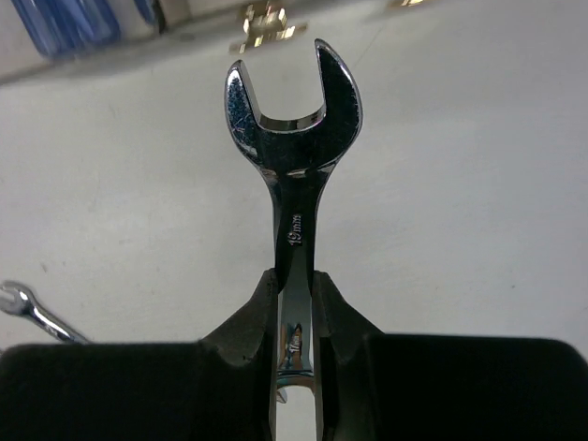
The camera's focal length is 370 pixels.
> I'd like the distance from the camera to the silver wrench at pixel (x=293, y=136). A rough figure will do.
111 mm
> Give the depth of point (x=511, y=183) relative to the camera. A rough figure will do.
247 mm
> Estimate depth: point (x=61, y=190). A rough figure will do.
235 mm
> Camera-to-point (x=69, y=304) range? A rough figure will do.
270 mm
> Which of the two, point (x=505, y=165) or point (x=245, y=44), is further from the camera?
Point (x=505, y=165)
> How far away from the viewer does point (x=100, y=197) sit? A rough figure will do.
237 mm
